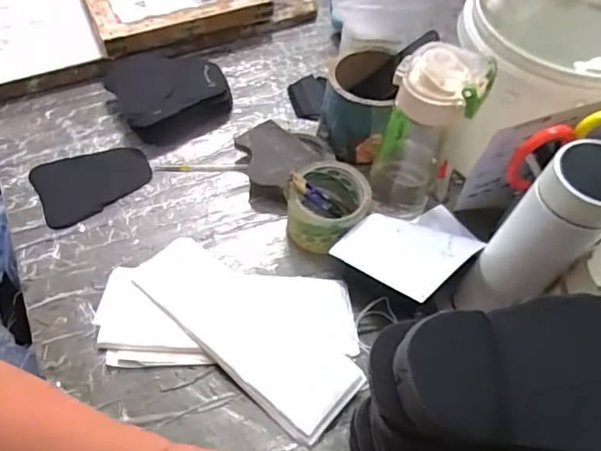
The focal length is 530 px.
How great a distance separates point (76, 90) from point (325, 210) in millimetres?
408

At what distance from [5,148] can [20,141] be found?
2.6 cm

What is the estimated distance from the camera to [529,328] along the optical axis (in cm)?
36.5

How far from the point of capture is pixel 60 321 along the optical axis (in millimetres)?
545

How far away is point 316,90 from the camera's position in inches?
32.03

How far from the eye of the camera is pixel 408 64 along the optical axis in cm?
52.7

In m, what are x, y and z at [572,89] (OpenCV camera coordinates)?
(0.263, -0.133, 0.567)

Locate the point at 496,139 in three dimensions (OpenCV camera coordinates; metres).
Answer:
(0.181, -0.080, 0.532)

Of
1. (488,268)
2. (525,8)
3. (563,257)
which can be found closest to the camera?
(563,257)

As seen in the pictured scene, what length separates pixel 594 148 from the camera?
435 mm

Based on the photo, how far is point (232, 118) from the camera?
736 mm

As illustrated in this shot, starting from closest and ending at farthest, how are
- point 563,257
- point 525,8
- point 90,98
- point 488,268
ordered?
point 563,257 < point 488,268 < point 525,8 < point 90,98

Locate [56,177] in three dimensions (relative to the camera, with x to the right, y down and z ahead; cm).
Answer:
(-31.8, -6.2, 65.2)

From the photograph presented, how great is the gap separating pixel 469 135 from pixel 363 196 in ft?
0.51

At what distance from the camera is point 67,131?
0.71 metres

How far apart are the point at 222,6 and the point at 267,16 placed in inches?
3.07

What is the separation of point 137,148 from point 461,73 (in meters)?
0.41

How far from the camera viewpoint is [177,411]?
50.5 centimetres

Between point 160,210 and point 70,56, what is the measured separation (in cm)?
28.5

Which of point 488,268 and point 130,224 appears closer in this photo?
point 488,268

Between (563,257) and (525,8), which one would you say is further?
(525,8)

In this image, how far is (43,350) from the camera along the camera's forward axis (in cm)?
52.7
